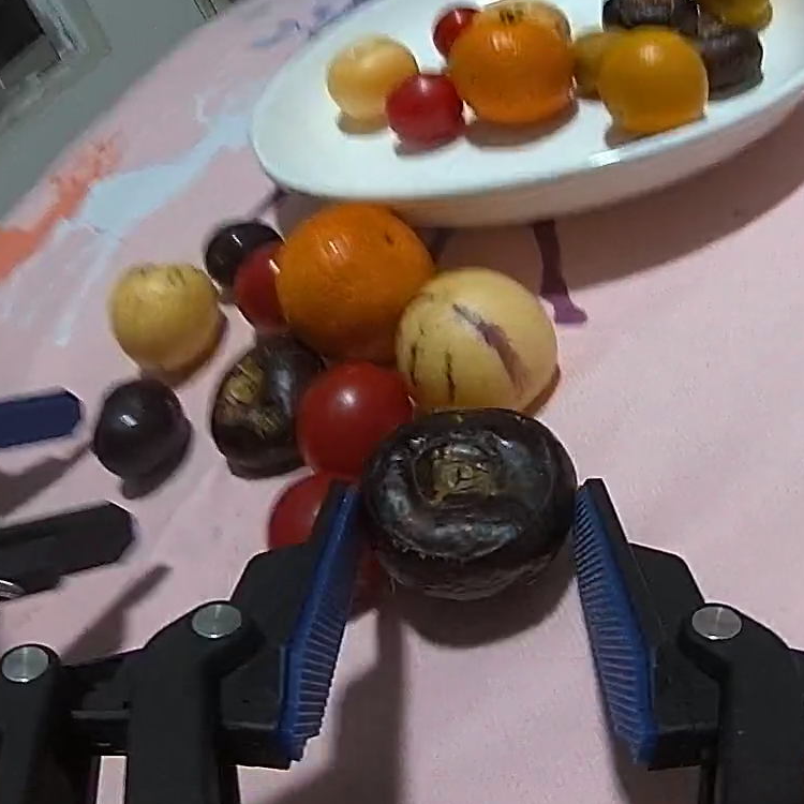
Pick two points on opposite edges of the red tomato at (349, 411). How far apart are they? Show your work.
Physical size ≈ 3.1 cm
Edges: (305, 462), (388, 369)
Size in the image = √((388 − 305)² + (462 − 369)²) = 125 px
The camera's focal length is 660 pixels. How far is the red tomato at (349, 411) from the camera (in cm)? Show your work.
Distance = focal length × physical size / size in the image = 660 × 3.1 / 125 = 16.4 cm
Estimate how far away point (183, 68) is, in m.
0.518
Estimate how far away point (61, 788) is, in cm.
5.1
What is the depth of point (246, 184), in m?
0.315
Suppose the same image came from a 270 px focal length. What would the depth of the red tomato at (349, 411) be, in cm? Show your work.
Distance = focal length × physical size / size in the image = 270 × 3.1 / 125 = 6.7 cm
